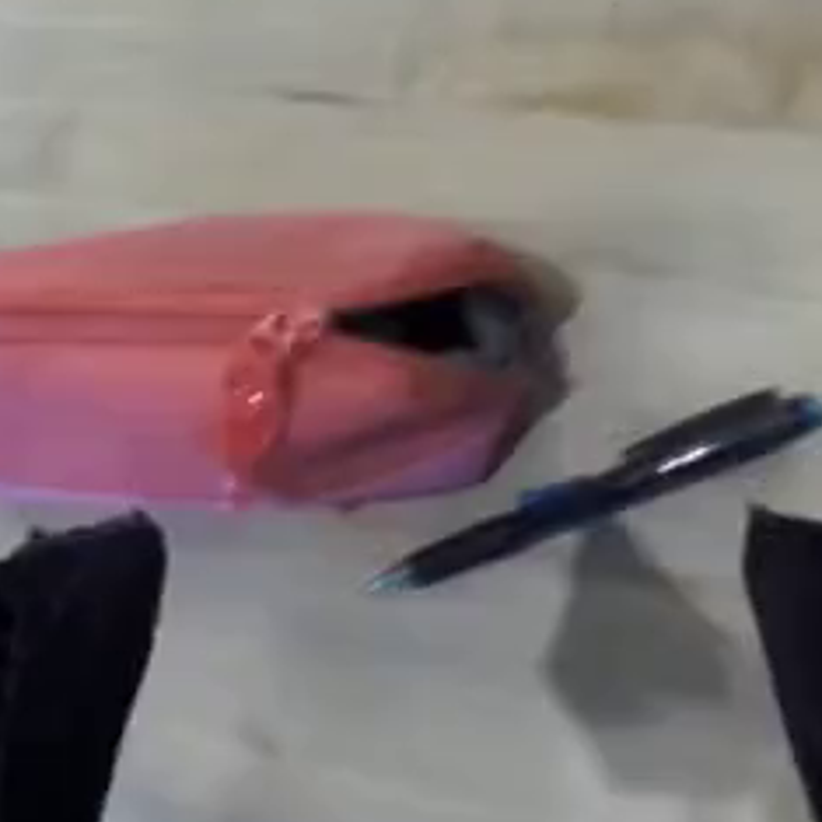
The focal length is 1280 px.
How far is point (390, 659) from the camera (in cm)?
39.4
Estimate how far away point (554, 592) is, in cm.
37.7
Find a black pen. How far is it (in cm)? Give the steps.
Location: (729, 435)
Endpoints: (390, 568), (817, 401)
Apparent size = sqrt((817 - 390)^2 + (568 - 401)^2) = 458 px
Real size: about 13.5 cm
Depth = focal length * real size / apparent size = 1280 * 13.5 / 458 = 37.7 cm
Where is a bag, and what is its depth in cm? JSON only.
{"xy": [246, 358], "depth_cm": 32.4}
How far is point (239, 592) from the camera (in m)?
0.414
